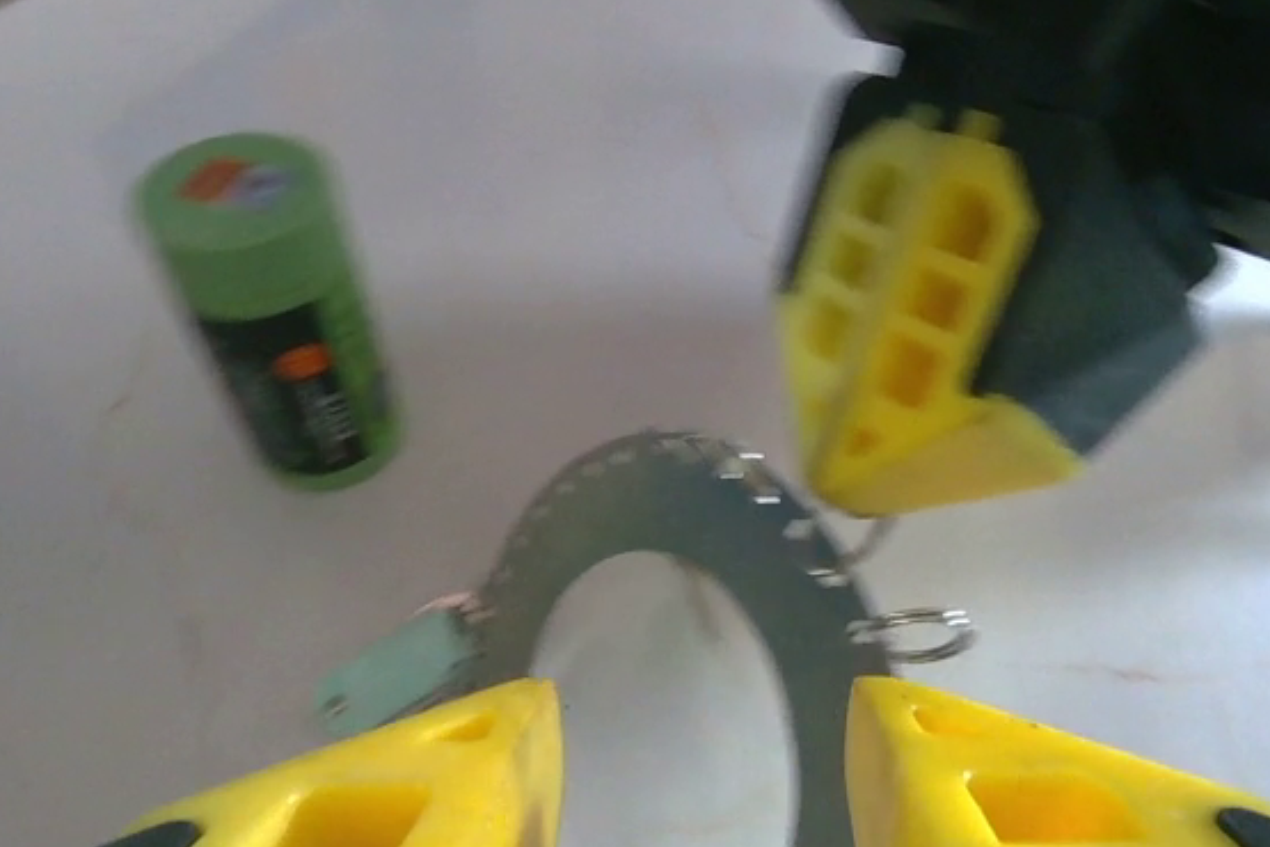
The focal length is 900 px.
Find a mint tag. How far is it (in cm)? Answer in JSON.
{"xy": [394, 676], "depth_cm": 26.1}
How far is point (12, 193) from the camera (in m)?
0.383
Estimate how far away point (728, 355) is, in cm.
35.4
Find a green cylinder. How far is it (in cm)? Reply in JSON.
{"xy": [266, 303], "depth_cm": 23.4}
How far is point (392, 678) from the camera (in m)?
0.260
